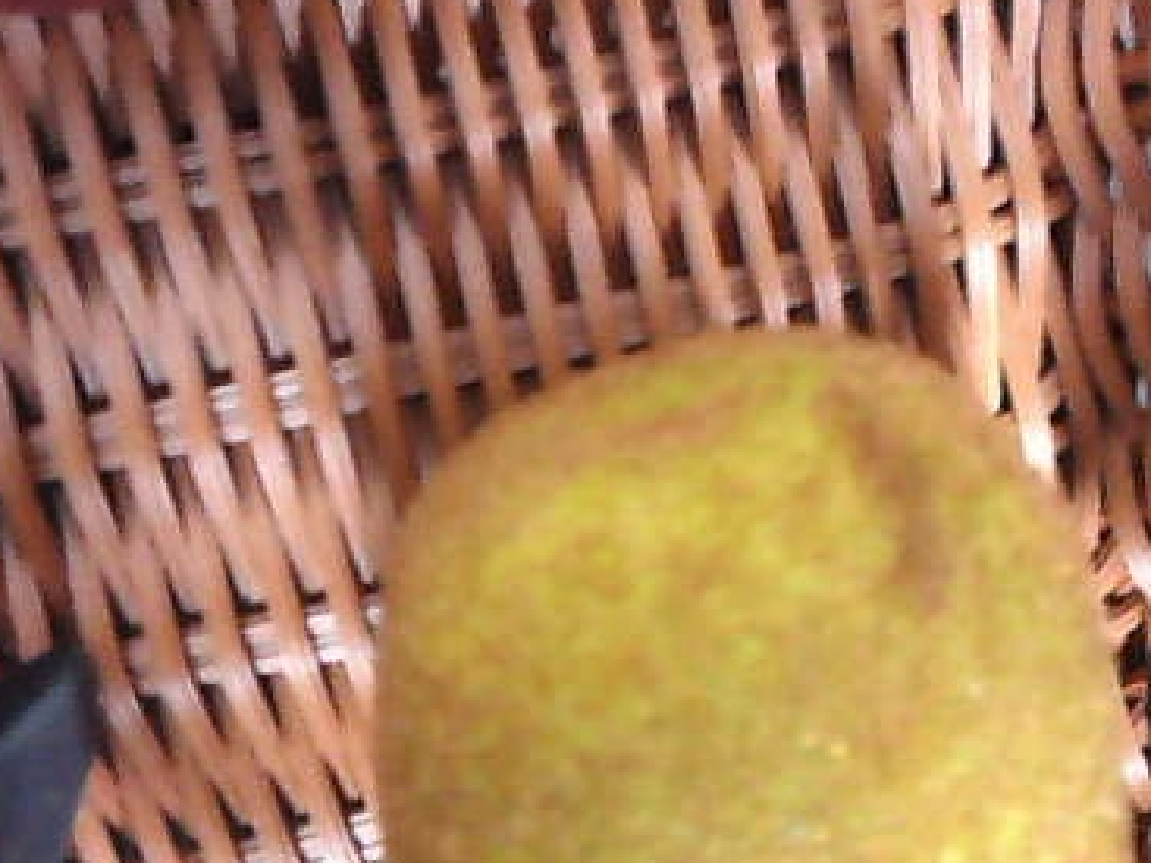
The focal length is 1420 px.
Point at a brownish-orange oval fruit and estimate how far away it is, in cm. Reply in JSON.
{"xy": [754, 720], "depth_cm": 9.2}
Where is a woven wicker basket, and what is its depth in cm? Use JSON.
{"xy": [857, 86], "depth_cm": 13.5}
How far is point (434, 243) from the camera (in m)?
0.13
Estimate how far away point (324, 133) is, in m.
0.13
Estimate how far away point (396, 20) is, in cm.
12.8
